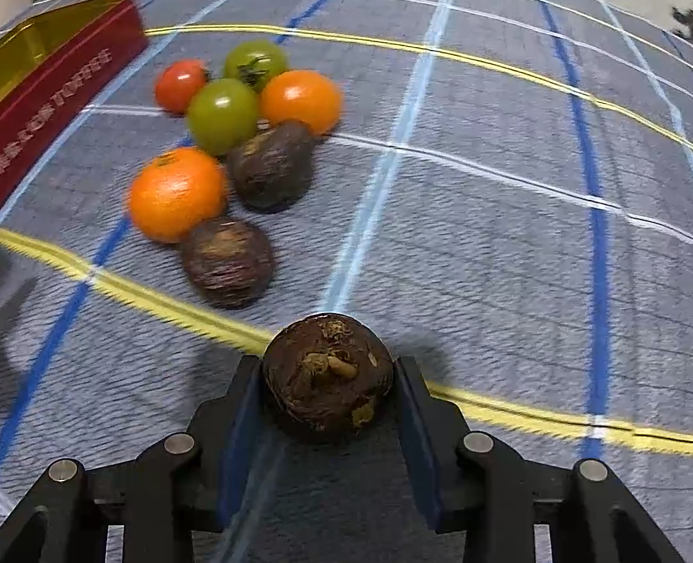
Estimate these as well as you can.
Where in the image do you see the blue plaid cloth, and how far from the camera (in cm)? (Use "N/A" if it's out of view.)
(x=525, y=227), 16.0 cm

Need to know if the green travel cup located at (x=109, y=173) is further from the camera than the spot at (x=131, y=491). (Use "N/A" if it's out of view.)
N/A

